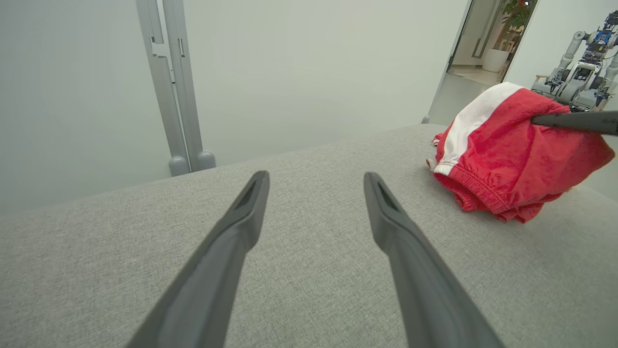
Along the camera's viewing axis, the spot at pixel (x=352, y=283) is 196 millimetres out.
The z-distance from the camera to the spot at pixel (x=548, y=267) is 235 millimetres.
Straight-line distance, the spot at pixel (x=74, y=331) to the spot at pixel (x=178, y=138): 481 millimetres.
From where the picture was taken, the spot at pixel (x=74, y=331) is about 145 millimetres away.
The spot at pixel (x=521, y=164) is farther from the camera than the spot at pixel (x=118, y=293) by 98 millimetres.
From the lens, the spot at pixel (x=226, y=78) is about 551 millimetres away.
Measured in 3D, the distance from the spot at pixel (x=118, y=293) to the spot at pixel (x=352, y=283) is 181 millimetres.
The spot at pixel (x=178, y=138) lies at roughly 563 millimetres from the camera.
